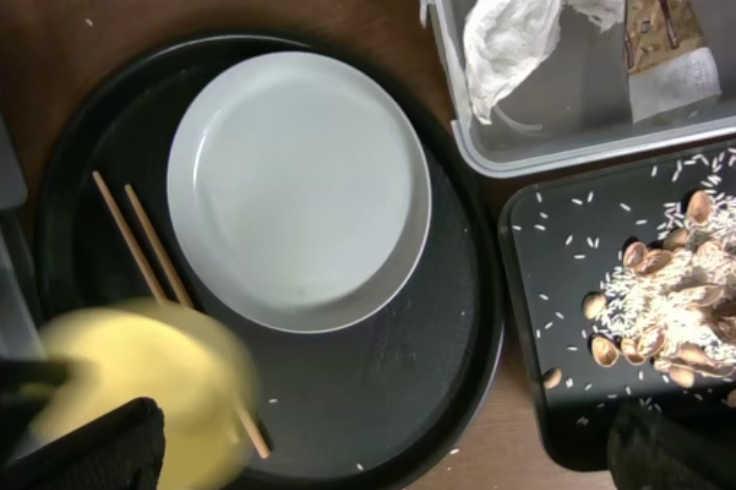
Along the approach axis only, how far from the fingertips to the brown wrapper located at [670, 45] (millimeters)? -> 157
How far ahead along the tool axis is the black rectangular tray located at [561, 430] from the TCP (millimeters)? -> 176
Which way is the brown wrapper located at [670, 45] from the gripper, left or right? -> right
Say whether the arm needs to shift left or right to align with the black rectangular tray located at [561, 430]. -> right
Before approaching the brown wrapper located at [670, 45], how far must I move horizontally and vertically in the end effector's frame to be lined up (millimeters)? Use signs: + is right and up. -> (127, 69)
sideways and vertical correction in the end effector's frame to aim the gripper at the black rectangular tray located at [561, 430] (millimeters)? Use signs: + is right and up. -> (124, -179)
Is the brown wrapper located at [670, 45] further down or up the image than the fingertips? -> up
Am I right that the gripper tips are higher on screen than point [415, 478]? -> yes
